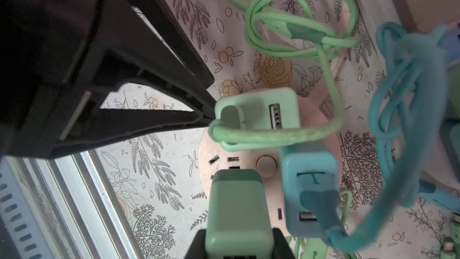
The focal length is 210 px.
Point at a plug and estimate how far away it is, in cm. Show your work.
Position in the image: (240, 234)
Opposite edges: (205, 242), (273, 239)
Span in pixels = sqrt((273 - 205)**2 + (242 - 239)**2) = 68 px
Actual span ~ 2.4 cm
Distance = focal length * actual span / span in pixels = 210 * 2.4 / 68 = 7.4 cm
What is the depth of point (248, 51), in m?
0.17
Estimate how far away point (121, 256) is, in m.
0.21
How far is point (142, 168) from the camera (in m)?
0.20
